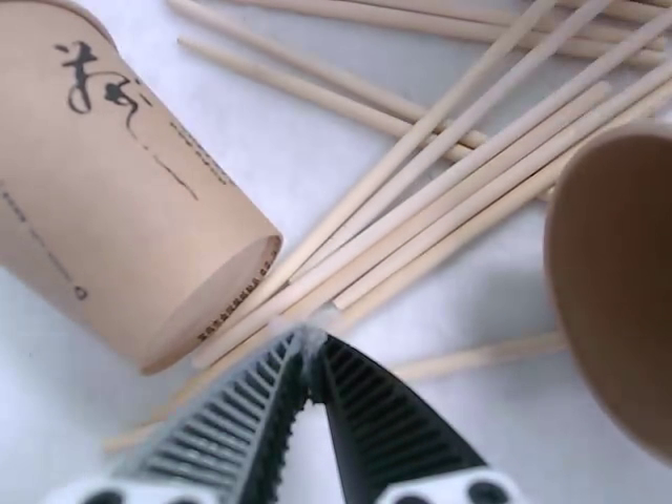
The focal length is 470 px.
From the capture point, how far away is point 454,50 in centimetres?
16.5

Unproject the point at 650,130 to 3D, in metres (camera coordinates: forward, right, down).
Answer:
(0.091, 0.060, -0.023)

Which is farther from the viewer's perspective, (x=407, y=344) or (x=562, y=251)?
(x=407, y=344)

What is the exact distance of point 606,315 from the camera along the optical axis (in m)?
0.12

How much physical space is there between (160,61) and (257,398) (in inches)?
5.48

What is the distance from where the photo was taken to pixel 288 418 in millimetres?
105

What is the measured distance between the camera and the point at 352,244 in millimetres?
147

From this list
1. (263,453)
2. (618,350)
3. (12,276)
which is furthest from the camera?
(12,276)

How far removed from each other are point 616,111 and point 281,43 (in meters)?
0.11

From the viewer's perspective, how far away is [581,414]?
136 mm

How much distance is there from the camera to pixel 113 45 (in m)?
0.13

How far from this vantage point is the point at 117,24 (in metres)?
0.19

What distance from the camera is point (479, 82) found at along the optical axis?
0.16 meters

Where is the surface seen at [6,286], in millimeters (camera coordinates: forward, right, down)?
(167, -116, 12)

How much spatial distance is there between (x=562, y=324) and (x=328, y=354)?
6.3 cm

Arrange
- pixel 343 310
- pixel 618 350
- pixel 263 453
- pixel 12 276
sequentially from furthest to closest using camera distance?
pixel 12 276
pixel 343 310
pixel 618 350
pixel 263 453

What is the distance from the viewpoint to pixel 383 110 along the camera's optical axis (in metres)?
0.16

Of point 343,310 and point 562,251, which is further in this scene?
point 343,310

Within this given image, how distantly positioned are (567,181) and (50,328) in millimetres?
166

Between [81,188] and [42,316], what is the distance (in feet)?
0.27

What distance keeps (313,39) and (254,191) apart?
0.06 m

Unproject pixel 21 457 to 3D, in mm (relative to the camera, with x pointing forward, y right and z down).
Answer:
(154, -102, 67)
